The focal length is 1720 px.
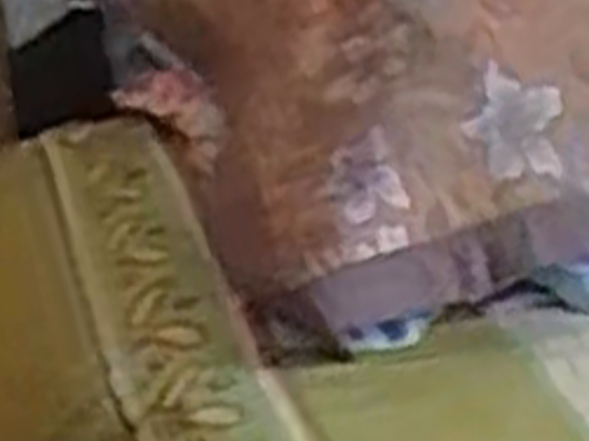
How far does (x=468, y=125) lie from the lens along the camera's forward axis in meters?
0.946

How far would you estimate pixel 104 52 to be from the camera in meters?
1.279

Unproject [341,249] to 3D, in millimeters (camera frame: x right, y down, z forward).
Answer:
(25, 16, 938)

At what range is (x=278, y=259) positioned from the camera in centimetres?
99.7

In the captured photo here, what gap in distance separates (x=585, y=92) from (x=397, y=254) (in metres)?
0.141

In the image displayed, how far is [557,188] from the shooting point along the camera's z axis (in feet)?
3.164

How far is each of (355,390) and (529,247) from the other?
133 mm

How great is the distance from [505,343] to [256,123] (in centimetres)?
20.0

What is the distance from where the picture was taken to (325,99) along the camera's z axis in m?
0.970

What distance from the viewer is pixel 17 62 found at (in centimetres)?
132.6

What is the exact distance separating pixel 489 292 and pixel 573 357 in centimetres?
6.5

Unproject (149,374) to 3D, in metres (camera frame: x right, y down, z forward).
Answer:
(-0.083, 0.089, 1.010)

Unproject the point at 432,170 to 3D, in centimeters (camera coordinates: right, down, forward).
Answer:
(7.6, -2.8, 95.0)

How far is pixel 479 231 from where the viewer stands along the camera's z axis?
0.934 meters

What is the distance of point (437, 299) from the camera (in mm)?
955

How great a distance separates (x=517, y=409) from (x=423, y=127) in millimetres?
181

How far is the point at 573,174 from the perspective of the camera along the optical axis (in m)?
0.962
